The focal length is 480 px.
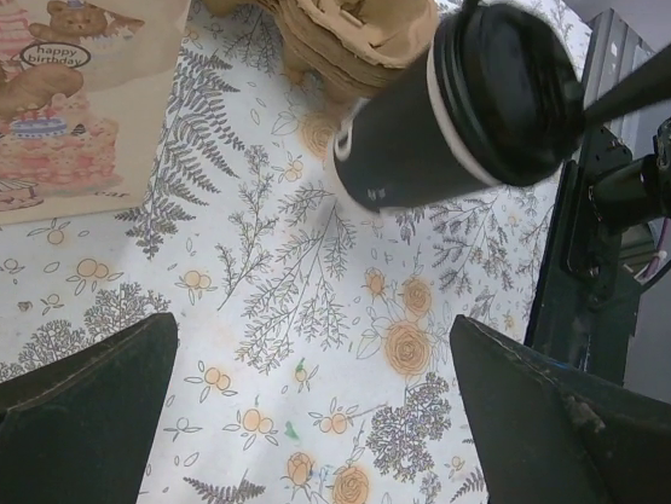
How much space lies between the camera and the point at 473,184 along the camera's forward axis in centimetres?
22.3

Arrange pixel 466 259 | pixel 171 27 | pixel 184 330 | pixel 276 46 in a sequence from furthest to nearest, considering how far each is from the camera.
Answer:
pixel 466 259 > pixel 276 46 > pixel 184 330 > pixel 171 27

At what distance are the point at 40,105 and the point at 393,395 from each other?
0.274 m

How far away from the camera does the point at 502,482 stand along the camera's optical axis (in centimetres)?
11.0

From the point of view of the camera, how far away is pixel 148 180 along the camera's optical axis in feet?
0.837

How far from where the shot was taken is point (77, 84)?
16.2 cm

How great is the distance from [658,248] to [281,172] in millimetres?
454

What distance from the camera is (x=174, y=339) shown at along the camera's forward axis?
0.486ft

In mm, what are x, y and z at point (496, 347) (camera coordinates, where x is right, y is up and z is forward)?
(39, -23, 116)

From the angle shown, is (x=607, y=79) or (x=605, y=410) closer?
(x=605, y=410)

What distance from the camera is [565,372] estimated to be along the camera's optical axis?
3.78 inches

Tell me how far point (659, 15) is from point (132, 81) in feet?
2.280

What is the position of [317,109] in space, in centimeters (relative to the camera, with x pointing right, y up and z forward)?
(-1.4, 11.0, 37.1)

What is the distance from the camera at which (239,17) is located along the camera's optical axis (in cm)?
35.9

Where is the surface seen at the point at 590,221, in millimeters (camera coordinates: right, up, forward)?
(259, 30, 489)

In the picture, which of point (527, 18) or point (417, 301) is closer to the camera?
point (527, 18)

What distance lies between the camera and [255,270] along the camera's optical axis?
31.3cm

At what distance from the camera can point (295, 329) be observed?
31.5cm

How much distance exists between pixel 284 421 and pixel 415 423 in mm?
101

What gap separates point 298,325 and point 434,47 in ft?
0.616

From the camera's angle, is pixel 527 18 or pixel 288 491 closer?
pixel 527 18

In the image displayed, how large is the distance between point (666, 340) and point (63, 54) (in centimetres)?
59.5

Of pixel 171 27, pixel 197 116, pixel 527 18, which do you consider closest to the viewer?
pixel 171 27
